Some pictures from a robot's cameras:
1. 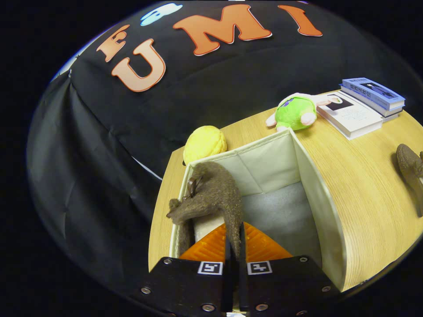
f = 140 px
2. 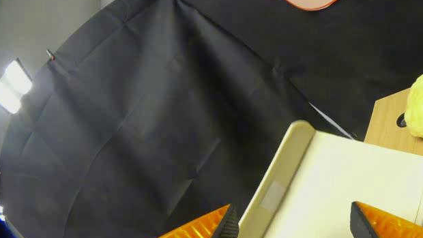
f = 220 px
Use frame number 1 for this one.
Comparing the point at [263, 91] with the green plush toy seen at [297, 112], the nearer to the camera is the green plush toy seen at [297, 112].
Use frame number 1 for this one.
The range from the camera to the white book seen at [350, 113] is 26.5cm.
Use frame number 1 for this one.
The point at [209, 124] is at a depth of 75.3cm.
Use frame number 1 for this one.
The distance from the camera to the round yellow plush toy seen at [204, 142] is 45.0cm.
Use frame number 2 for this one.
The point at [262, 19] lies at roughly 80.3cm from the camera.
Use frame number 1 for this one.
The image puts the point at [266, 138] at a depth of 19.8cm.
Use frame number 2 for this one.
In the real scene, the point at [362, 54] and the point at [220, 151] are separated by 66.5cm, point to point.
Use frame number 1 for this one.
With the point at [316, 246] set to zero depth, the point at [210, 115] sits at 55.9cm.
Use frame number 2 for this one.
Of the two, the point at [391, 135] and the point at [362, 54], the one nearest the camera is the point at [391, 135].
